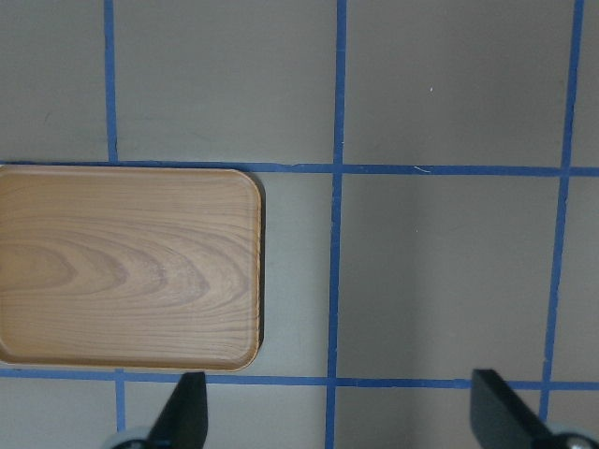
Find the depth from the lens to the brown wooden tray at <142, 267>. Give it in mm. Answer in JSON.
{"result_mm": 483}
